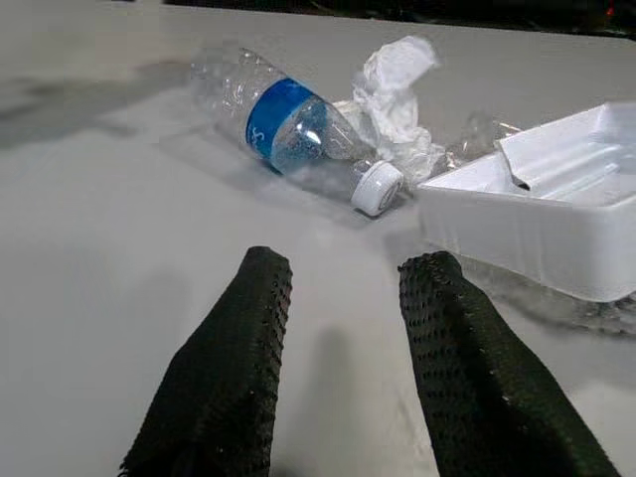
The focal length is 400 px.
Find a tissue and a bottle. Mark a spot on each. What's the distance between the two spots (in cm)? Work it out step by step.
Tissue: at (381, 111), depth ≈ 22.4 cm
Bottle: at (252, 101), depth ≈ 23.3 cm
Offset across the image ≈ 7.4 cm
Depth offset = 23.3 - 22.4 = 0.9 cm
Distance = sqrt(offset across the image^2 + depth offset^2) = sqrt(7.4^2 + 0.9^2) = 7.5 cm
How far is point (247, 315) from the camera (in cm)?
7.0
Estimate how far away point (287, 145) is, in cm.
22.7
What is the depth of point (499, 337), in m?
0.066
